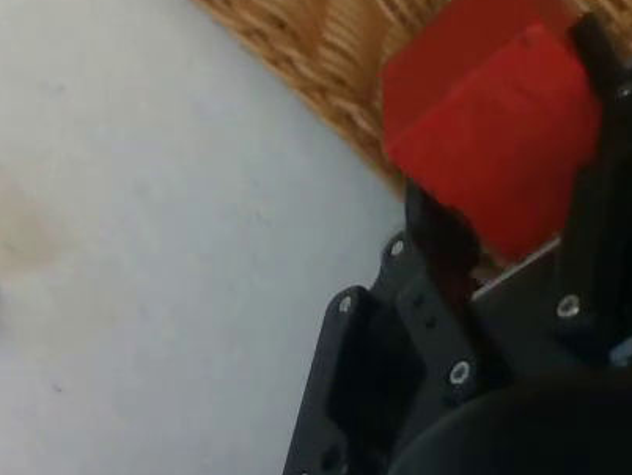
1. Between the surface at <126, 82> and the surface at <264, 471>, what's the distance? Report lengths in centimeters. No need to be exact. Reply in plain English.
It's about 19 cm.
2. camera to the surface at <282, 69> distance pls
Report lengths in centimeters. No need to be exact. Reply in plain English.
About 29 cm.
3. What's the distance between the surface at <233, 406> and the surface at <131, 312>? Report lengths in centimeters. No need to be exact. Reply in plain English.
My estimate is 6 cm.
